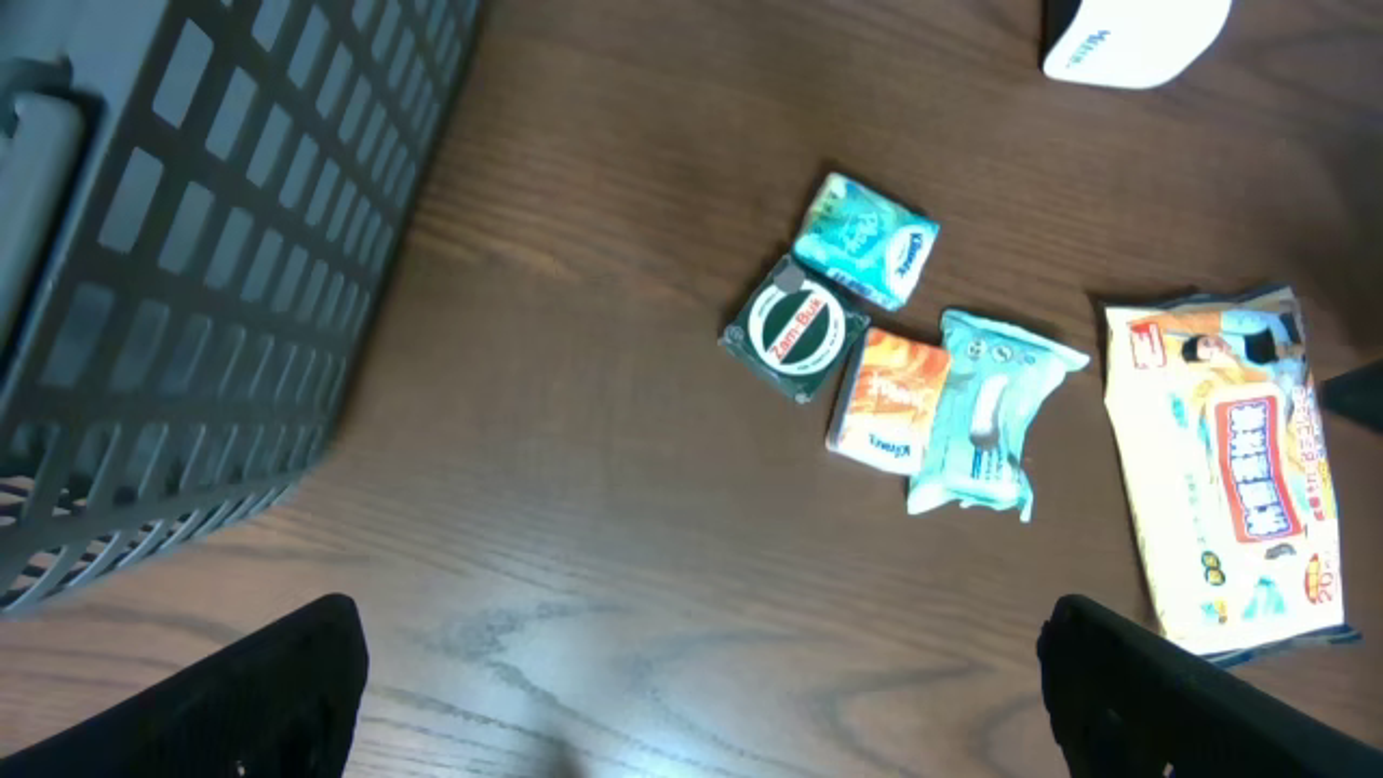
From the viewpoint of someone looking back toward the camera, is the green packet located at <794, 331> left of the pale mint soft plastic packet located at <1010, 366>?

No

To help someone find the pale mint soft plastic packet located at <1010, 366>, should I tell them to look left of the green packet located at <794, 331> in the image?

No

